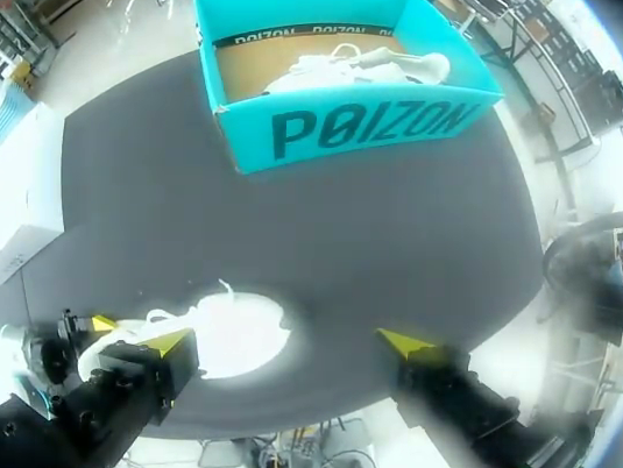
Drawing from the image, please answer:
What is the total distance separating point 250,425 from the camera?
0.289 meters

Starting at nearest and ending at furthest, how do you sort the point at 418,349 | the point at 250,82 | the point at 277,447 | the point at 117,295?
the point at 418,349
the point at 117,295
the point at 250,82
the point at 277,447

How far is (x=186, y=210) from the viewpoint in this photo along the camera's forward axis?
1.037 feet

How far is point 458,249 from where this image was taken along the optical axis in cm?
36.4

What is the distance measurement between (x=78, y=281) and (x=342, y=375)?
468 millimetres

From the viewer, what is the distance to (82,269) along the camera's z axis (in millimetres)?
278

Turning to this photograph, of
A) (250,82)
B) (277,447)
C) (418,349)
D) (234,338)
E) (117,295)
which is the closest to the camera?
(418,349)

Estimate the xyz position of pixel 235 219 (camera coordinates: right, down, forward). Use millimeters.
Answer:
(-102, -20, 324)

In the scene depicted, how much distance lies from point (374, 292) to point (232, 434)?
1.059 ft

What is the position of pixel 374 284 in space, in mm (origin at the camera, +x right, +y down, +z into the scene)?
(90, 71, 338)

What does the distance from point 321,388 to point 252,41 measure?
61.4 cm

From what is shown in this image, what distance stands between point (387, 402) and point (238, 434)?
3.516 ft

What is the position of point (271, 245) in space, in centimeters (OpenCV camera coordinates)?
(-5.3, 1.5, 32.6)

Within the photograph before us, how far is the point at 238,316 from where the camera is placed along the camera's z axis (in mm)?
251

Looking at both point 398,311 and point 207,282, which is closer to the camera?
point 207,282

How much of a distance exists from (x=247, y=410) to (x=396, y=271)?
0.307m

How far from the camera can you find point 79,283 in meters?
0.274

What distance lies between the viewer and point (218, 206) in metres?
0.322

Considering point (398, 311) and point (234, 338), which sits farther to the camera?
point (398, 311)

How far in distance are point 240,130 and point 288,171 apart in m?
0.124

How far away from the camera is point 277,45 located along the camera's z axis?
36.4cm

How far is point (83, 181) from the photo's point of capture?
29.4 centimetres

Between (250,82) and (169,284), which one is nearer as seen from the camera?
(169,284)
